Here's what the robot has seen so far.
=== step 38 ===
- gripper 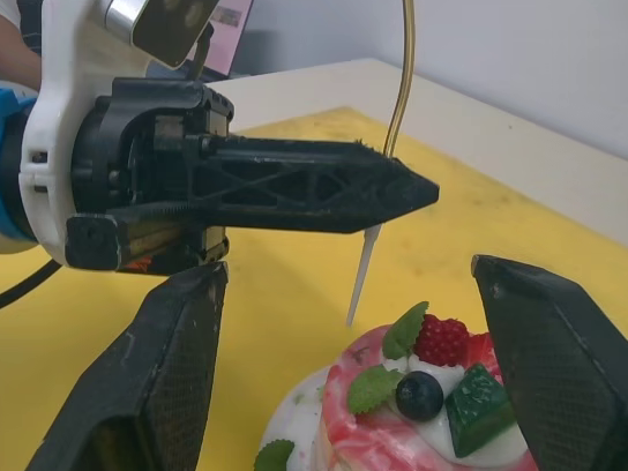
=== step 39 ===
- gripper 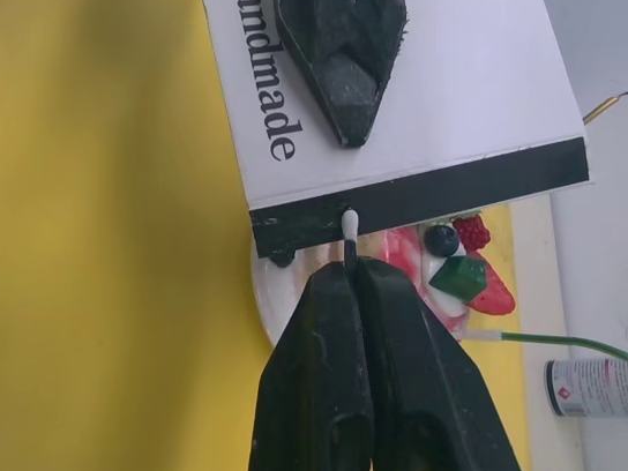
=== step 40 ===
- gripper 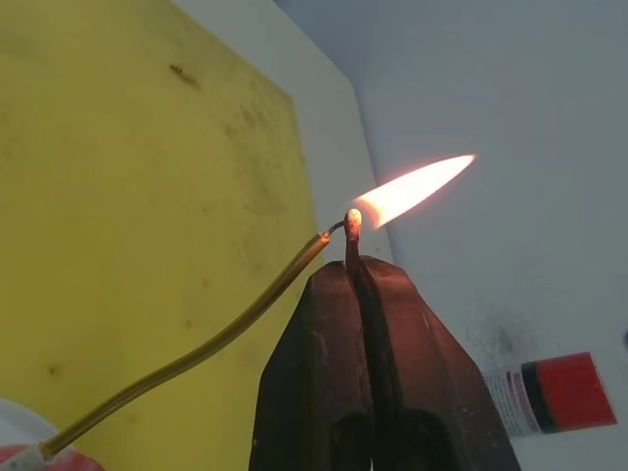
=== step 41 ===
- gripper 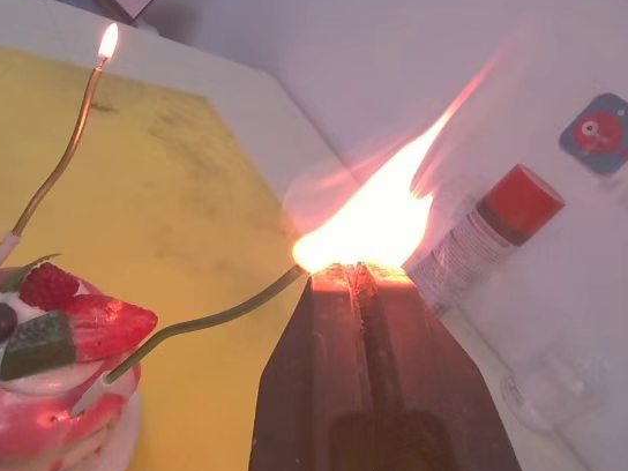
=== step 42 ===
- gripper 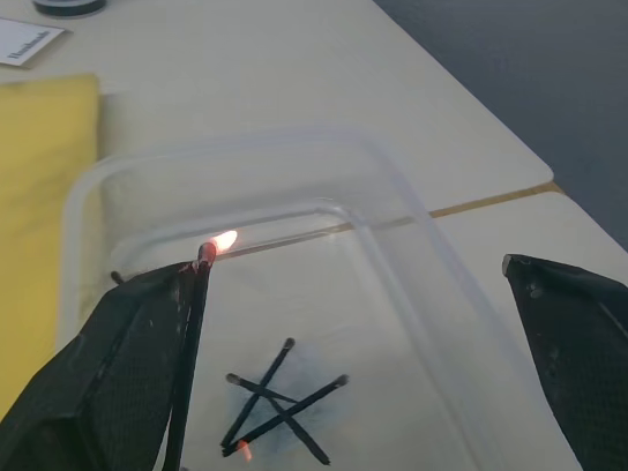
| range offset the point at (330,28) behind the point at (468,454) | 25 cm |
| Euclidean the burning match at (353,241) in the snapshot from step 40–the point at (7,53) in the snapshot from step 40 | 22 cm |
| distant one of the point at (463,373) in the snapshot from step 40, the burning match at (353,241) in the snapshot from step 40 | the burning match at (353,241) in the snapshot from step 40 |
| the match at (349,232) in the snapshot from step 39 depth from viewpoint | 10 cm |
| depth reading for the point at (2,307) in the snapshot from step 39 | 14 cm |
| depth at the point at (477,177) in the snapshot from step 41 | 58 cm |
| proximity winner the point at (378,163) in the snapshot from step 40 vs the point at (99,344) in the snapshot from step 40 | the point at (99,344) in the snapshot from step 40 |
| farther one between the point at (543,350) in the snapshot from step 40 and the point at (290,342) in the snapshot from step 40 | the point at (543,350) in the snapshot from step 40 |
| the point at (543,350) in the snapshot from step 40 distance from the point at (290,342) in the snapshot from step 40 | 52 cm |
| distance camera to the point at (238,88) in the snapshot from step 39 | 10 cm |
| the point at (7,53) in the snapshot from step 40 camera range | 22 cm |
